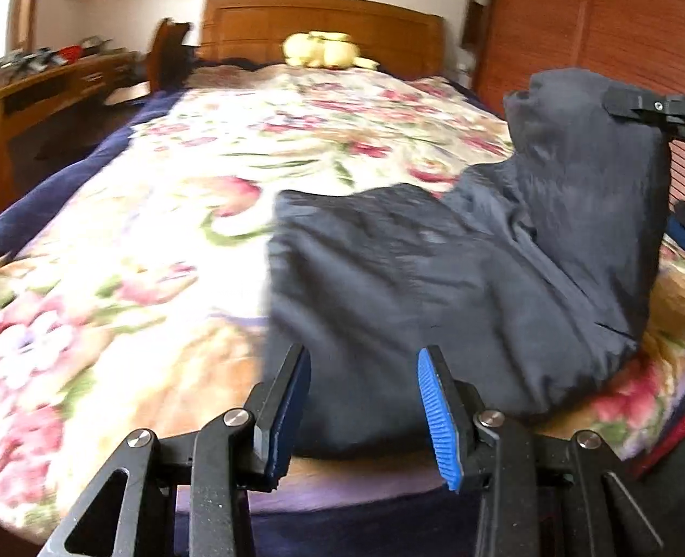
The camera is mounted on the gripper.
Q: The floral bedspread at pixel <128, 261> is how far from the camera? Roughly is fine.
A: 0.30 m.
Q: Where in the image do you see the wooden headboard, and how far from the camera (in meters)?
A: <318, 24>, 1.39 m
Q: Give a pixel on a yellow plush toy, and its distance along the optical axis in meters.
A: <327, 49>, 1.31 m
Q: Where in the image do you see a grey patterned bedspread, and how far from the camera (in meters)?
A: No grey patterned bedspread in view.
